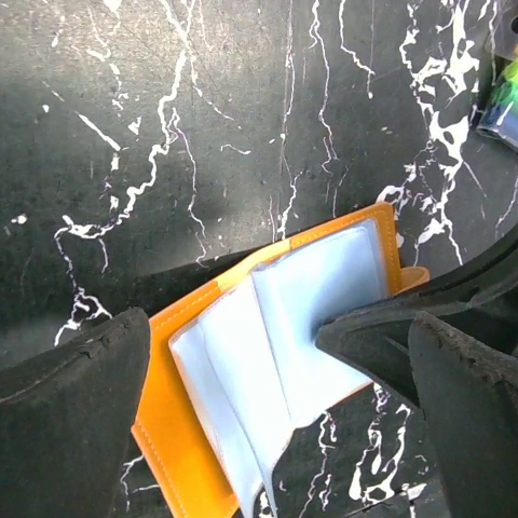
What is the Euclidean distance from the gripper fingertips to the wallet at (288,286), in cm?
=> 6.6
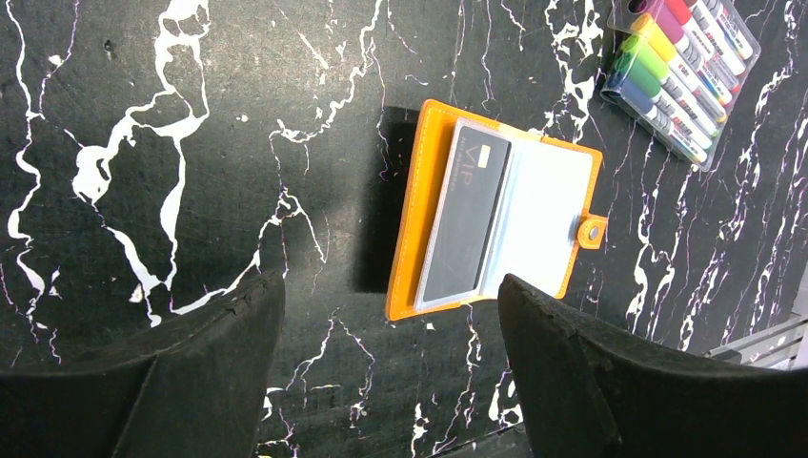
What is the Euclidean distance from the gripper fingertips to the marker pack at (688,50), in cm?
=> 27.5
